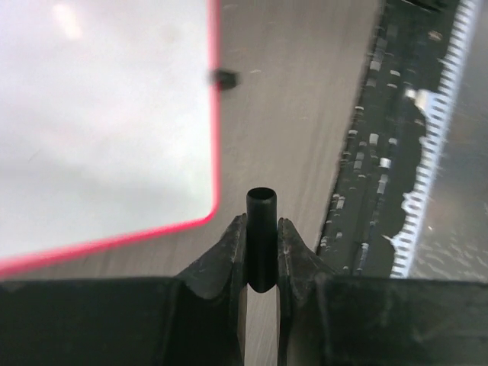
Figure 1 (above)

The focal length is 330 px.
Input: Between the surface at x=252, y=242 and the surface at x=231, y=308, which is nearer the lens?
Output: The surface at x=231, y=308.
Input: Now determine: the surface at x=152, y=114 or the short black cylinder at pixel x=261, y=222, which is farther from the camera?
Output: The surface at x=152, y=114.
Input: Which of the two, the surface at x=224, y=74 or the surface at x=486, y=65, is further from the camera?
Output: The surface at x=486, y=65.
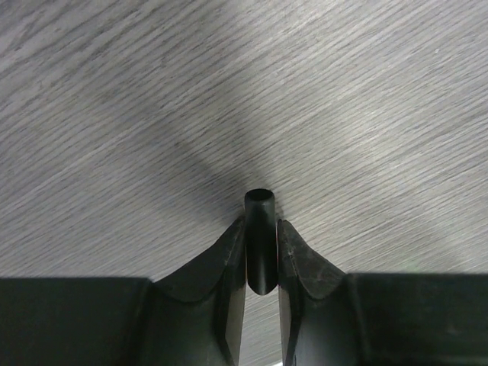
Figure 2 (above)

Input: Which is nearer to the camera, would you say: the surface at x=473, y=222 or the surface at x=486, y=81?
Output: The surface at x=486, y=81.
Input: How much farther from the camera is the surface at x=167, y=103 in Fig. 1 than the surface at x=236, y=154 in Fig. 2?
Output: 7.0 in.
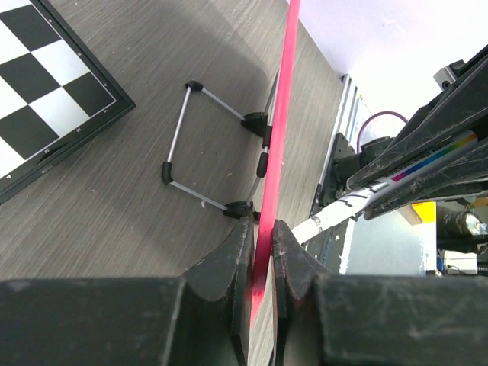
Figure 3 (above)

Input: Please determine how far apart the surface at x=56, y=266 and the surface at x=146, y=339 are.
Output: About 12.1 in.
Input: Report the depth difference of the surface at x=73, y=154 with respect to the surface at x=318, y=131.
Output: About -13.2 in.
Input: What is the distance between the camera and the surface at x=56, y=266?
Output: About 11.6 in.
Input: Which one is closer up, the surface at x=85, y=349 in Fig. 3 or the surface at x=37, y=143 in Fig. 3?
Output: The surface at x=85, y=349 in Fig. 3.
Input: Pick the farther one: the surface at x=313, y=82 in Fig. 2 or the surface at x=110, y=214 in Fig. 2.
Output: The surface at x=110, y=214 in Fig. 2.
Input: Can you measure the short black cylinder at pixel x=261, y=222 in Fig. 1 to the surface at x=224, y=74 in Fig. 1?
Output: About 10.3 in.
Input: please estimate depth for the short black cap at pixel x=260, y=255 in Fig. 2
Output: About 4.8 in.
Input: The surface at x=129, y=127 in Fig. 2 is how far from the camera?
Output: About 4.3 in.
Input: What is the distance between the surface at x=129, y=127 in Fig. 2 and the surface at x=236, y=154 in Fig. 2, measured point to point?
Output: About 1.5 in.
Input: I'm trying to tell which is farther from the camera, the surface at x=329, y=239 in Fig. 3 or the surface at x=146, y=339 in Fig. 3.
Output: The surface at x=329, y=239 in Fig. 3.
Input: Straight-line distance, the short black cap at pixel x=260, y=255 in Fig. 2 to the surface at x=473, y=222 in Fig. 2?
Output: About 5.4 in.
